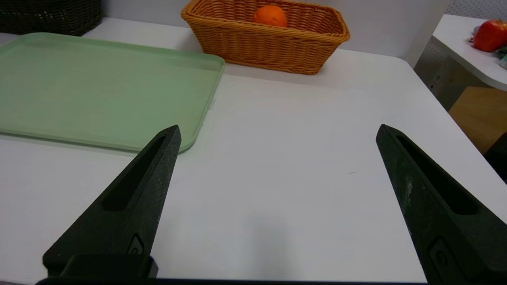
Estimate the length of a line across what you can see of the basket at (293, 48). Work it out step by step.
Physical size ≈ 25.6 cm
Edge pixels: (190, 25), (342, 42)
Size in pixels = √((342 - 190)² + (42 - 25)²) = 153 px
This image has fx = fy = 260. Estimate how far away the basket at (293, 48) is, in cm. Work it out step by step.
Depth = focal length × physical size / size in pixels = 260 × 25.6 / 153 = 43.5 cm
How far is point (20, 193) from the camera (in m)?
0.246
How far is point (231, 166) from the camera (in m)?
0.300
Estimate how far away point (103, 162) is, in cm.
28.4
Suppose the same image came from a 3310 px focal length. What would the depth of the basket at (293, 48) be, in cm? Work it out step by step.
Depth = focal length × physical size / size in pixels = 3310 × 25.6 / 153 = 553.8 cm
